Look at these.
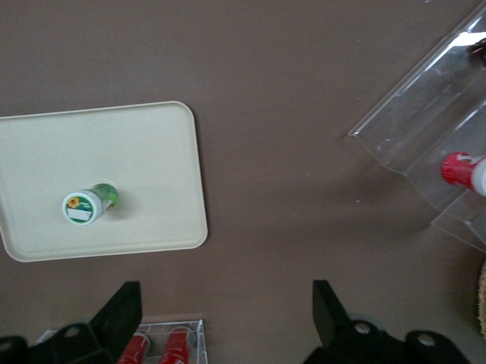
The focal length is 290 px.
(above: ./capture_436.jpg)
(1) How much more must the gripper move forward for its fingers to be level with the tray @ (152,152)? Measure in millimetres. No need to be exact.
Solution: 377 mm more.
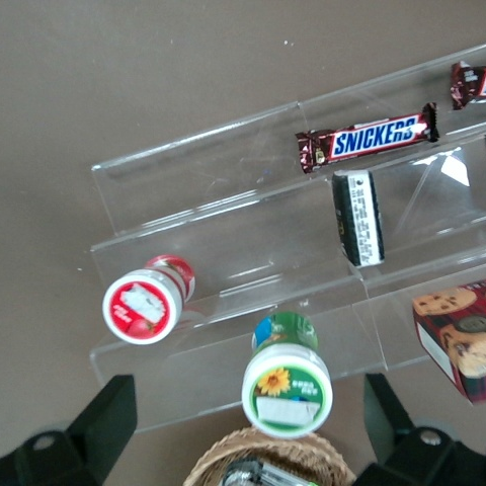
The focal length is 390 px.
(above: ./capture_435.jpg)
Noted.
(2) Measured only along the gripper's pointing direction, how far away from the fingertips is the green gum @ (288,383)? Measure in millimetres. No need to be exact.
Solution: Looks like 70 mm.
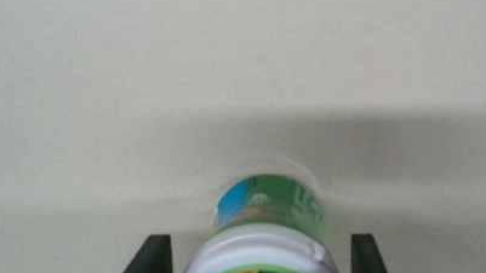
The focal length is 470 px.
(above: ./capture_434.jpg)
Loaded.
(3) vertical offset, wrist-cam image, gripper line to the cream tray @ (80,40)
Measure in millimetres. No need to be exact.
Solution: Should be 68 mm up.
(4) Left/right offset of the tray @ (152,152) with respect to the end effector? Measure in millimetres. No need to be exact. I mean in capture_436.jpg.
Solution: Looks like 160 mm to the left.
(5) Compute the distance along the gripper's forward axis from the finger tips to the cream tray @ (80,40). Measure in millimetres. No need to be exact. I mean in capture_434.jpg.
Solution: 66 mm from the fingertips.
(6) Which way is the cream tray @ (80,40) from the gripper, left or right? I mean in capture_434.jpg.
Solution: The answer is left.
